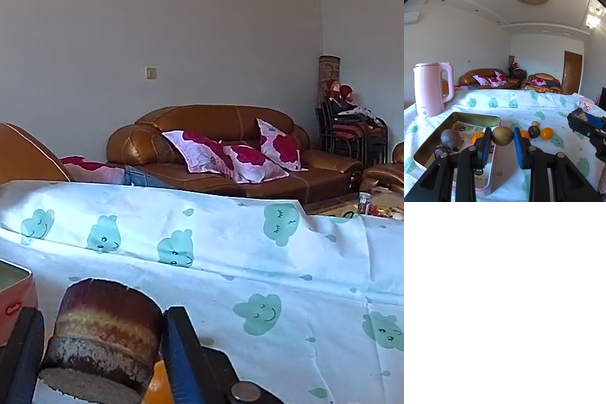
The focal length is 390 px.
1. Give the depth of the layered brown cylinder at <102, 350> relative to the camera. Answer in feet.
0.3 ft
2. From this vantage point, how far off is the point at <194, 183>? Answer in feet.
6.8 ft
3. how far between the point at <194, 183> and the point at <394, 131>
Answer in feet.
9.4 ft
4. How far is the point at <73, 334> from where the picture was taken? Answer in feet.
0.3 ft
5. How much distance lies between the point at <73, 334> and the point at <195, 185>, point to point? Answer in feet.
6.5 ft
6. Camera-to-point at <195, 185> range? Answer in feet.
6.8 ft
